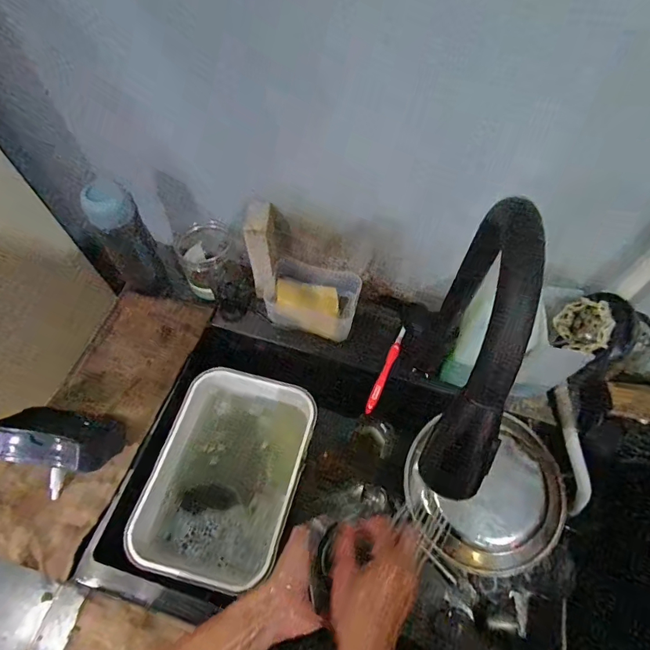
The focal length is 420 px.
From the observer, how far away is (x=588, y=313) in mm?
520

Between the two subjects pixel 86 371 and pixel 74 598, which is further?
pixel 86 371

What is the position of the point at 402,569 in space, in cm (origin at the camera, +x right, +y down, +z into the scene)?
(7.9, 24.9, 43.1)

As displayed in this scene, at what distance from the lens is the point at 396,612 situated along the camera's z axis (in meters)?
0.419

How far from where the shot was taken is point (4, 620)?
492 mm

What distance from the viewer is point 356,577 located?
1.438ft

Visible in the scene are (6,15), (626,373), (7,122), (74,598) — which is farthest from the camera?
(626,373)

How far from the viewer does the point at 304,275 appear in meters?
0.667

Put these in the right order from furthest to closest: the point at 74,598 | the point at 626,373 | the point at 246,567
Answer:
the point at 626,373, the point at 246,567, the point at 74,598

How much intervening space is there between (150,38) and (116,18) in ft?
0.163

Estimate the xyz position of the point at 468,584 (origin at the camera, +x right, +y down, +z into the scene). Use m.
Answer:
(0.243, 0.439, 0.718)

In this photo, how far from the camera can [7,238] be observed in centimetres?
45.8

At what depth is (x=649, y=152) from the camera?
0.428 metres

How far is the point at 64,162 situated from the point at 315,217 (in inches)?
12.71

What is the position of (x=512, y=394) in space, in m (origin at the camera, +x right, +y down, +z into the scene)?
(0.267, 0.099, 0.602)

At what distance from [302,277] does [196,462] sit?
330 millimetres

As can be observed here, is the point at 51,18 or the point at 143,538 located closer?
the point at 51,18

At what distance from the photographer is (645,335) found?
54.2 cm

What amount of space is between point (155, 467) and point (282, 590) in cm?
24.9

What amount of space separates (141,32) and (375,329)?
1.643 ft

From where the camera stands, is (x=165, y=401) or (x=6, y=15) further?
(x=165, y=401)

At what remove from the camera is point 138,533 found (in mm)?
601

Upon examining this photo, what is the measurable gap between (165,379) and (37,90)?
1.268 feet
